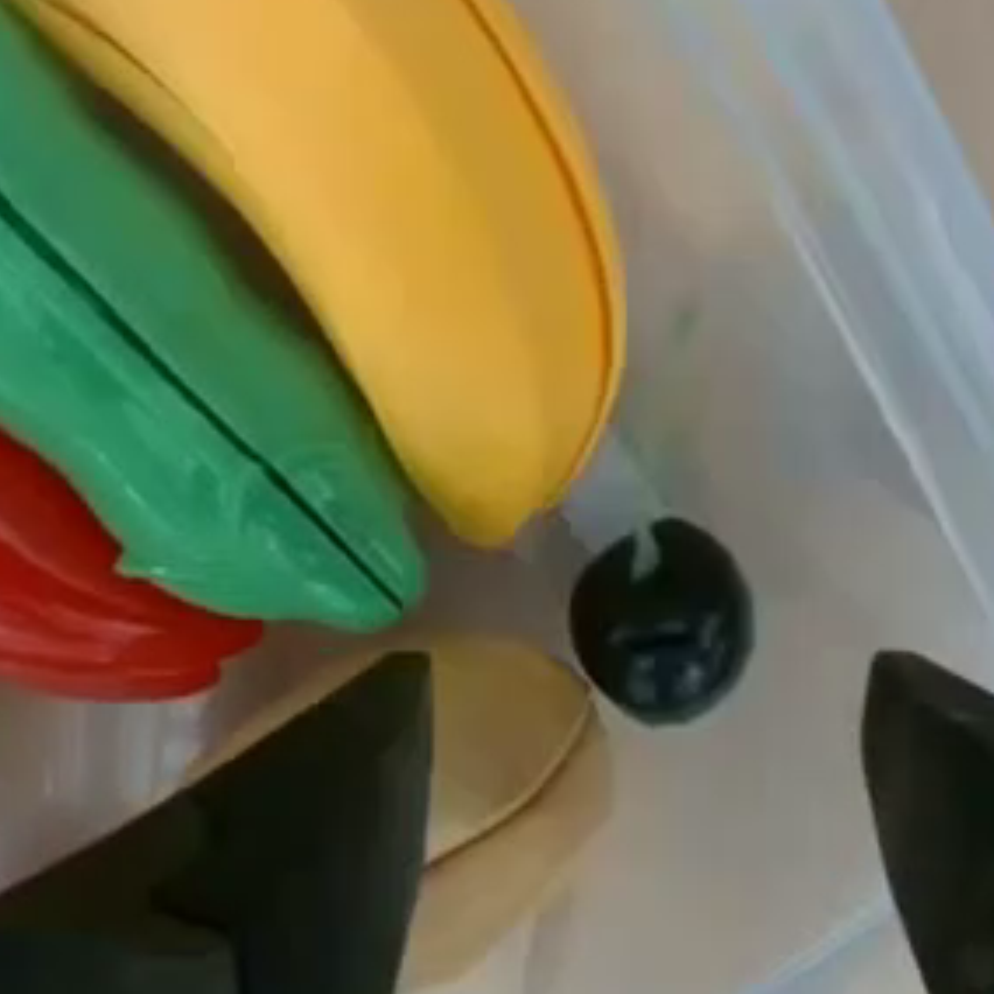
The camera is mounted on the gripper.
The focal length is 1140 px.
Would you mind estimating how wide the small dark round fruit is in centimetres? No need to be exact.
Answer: 2 centimeters
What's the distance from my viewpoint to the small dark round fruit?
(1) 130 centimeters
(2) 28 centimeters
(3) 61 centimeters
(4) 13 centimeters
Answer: (4) 13 centimeters
